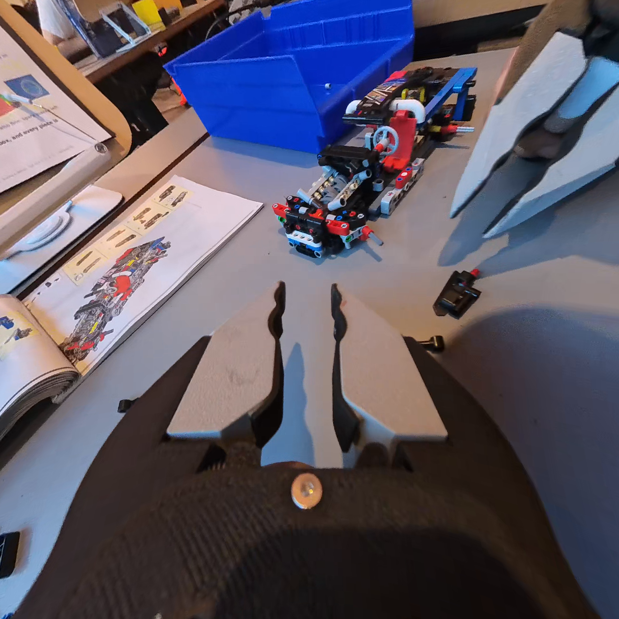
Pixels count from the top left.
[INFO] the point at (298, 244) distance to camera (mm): 236
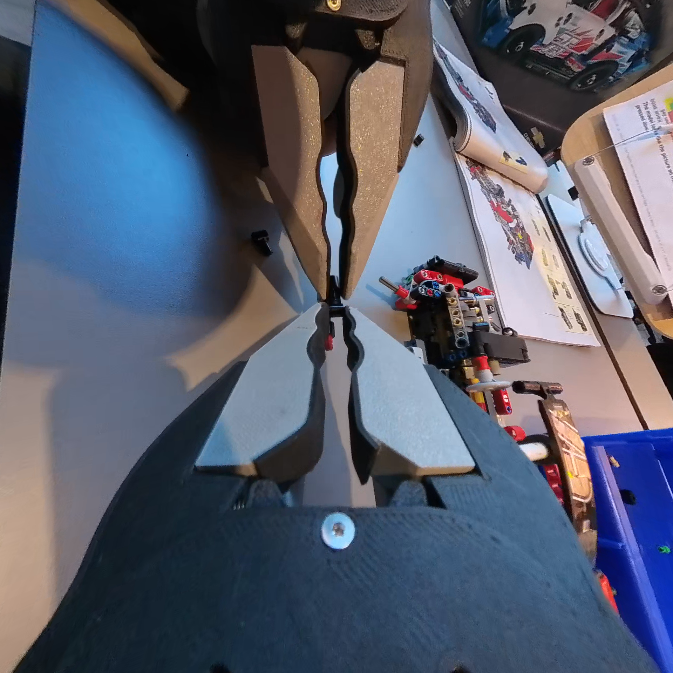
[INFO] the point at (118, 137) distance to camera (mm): 157
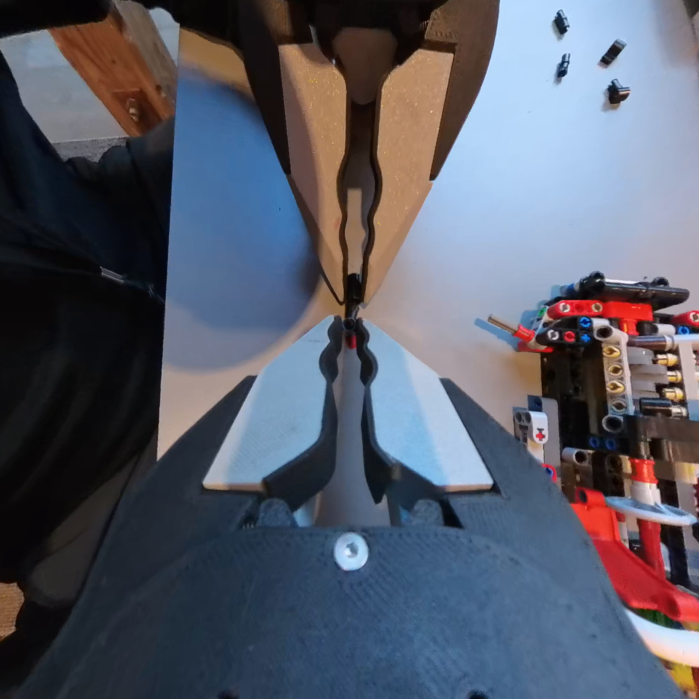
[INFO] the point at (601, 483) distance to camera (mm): 132
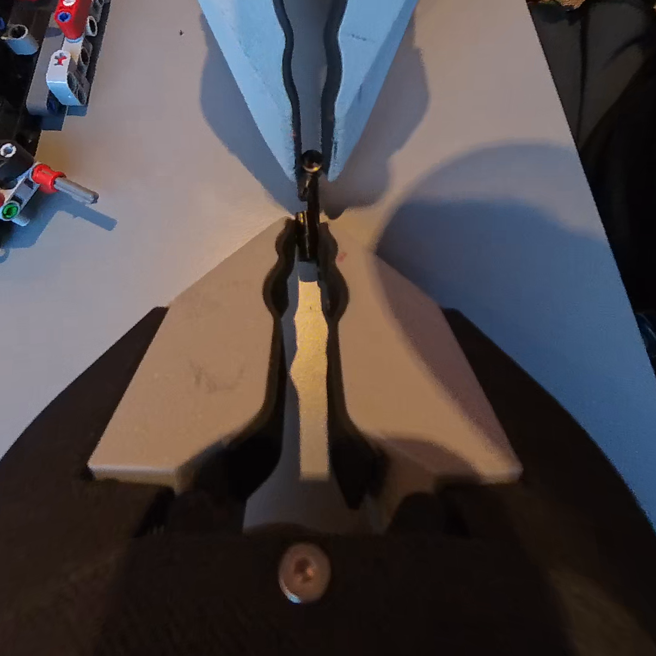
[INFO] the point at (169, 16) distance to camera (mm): 174
